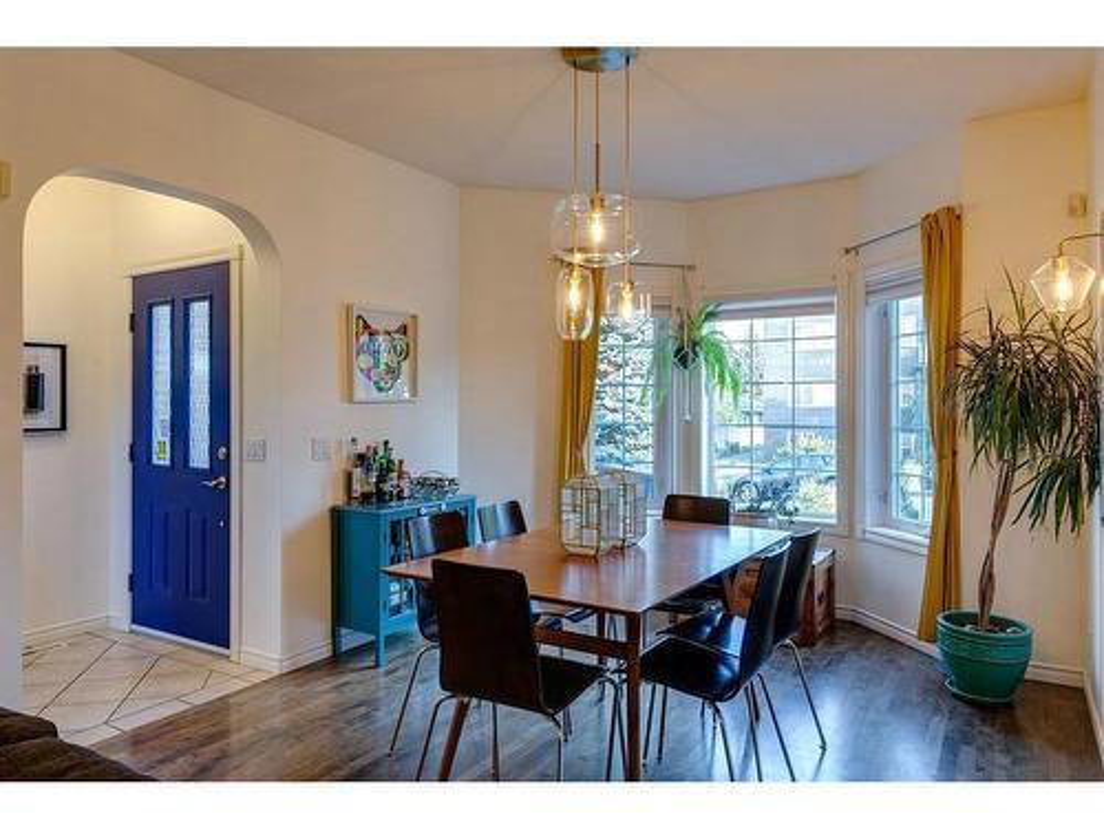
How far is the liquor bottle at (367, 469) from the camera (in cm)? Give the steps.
Opposite edges: (368, 445), (367, 501)
Actual size: about 30.4 cm
Size in pixels = sqrt((368 - 367)^2 + (501 - 445)^2) = 56 px
Focal length: about 770 px
Distance from the camera = focal length * actual size / size in pixels = 770 * 30.4 / 56 = 418.0 cm
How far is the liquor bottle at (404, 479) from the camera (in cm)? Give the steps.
Opposite edges: (403, 458), (402, 499)
Actual size: about 23.0 cm
Size in pixels = sqrt((403 - 402)^2 + (499 - 458)^2) = 41 px
Distance from the camera = focal length * actual size / size in pixels = 770 * 23.0 / 41 = 432.0 cm
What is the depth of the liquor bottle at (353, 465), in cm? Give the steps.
Opposite edges: (355, 437), (351, 502)
Actual size: about 34.7 cm
Size in pixels = sqrt((355 - 351)^2 + (502 - 437)^2) = 65 px
Distance from the camera = focal length * actual size / size in pixels = 770 * 34.7 / 65 = 411.1 cm
